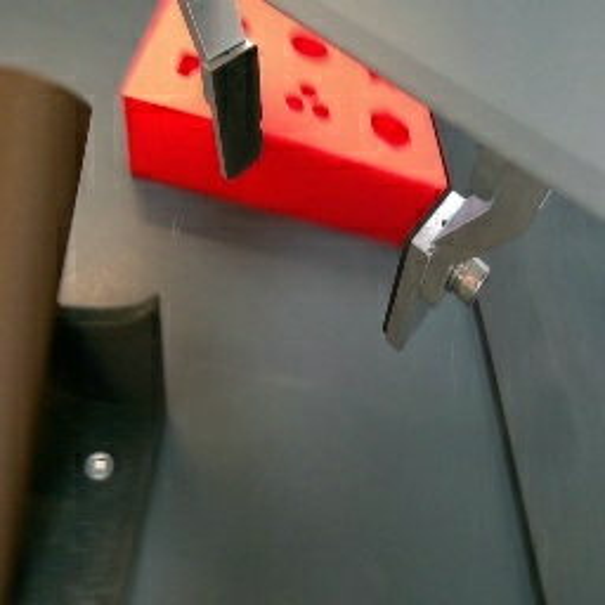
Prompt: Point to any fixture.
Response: [100, 438]

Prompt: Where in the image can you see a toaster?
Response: I can't spot any toaster.

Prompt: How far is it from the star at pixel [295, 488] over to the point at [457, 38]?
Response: No star in view, so I can't say.

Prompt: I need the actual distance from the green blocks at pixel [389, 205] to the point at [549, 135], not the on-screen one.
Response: I don't see any green blocks in this image.

